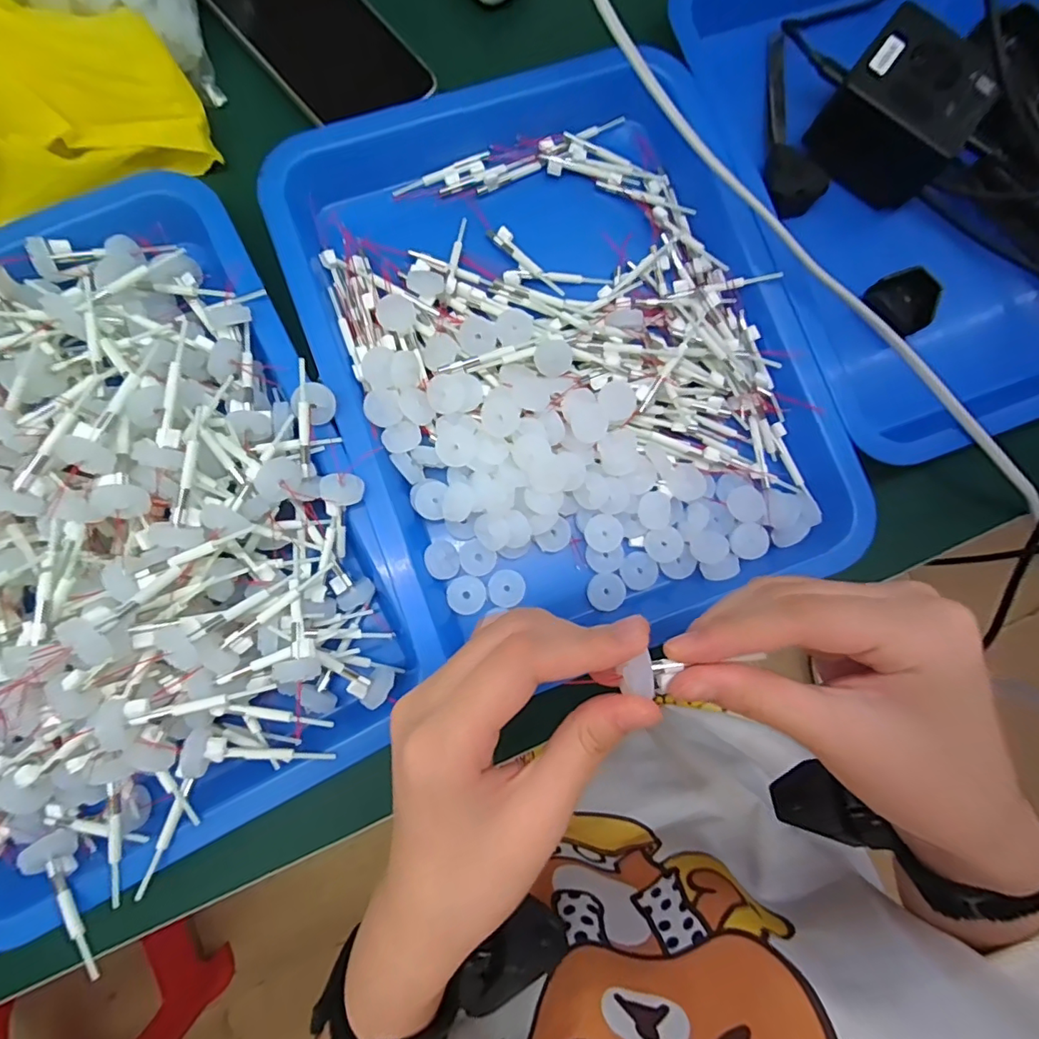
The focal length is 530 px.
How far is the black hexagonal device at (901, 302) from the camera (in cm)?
33.0
